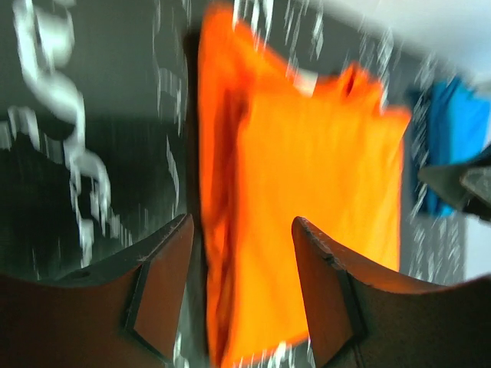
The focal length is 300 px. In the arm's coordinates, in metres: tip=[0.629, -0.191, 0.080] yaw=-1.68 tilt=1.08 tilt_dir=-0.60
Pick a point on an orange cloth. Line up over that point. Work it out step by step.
Orange cloth: at (285, 153)
Going straight down, the gripper lands at: (183, 217)
Offset right in the image ≈ 0.059 m
Offset up in the image ≈ 0.044 m
Image right, in the arm's axes = (cos(yaw), sin(yaw)) = (cos(-1.68), sin(-1.68)) = (-0.109, -0.994)
Image up, in the arm's axes = (-sin(yaw), cos(yaw)) = (0.994, -0.109)
Move = offset right × image right + offset up × image up = 0.059 × (-0.109, -0.994) + 0.044 × (0.994, -0.109) = (0.037, -0.063) m
Target = tip + move = (0.629, -0.191) + (0.037, -0.063) = (0.666, -0.254) m
Length of the move = √(0.037² + (-0.063)²) = 0.073 m
Lined up to begin with (within 0.02 m)? 0.073 ≥ 0.02, so no
